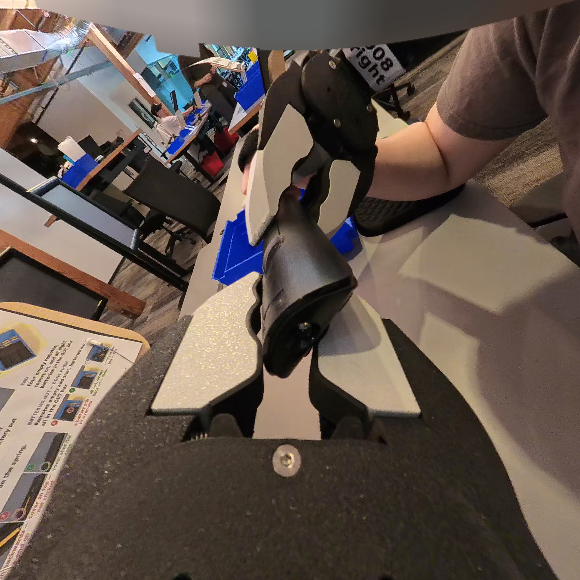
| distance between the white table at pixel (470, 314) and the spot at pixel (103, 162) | 2676mm |
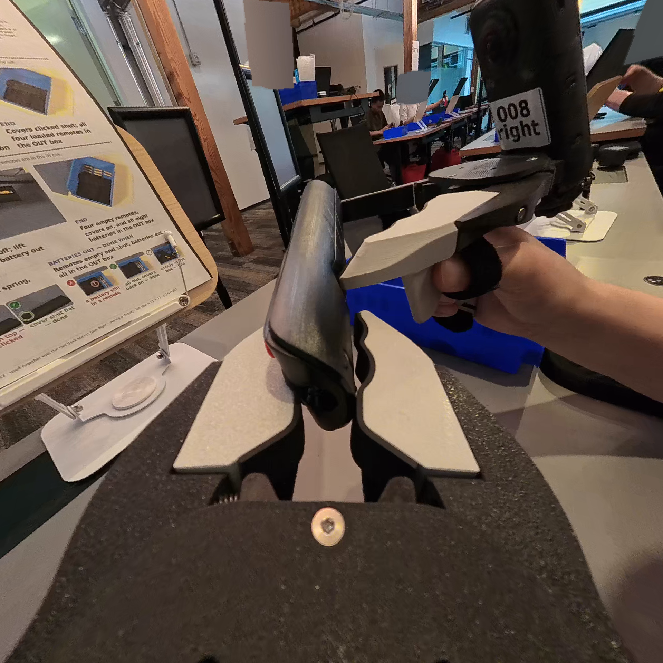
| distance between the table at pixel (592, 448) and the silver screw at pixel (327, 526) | 340mm |
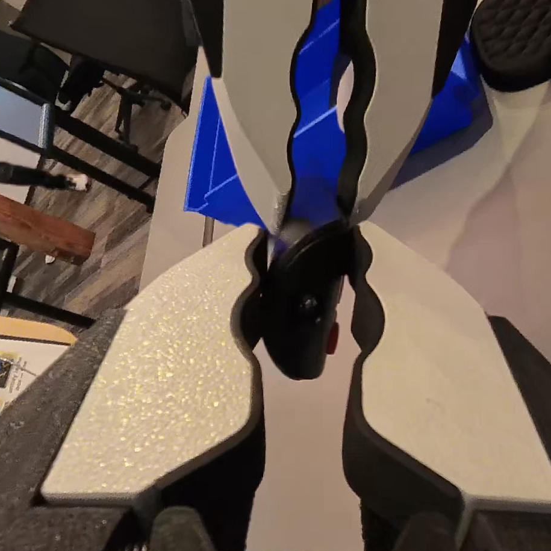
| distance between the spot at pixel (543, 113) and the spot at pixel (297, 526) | 375mm |
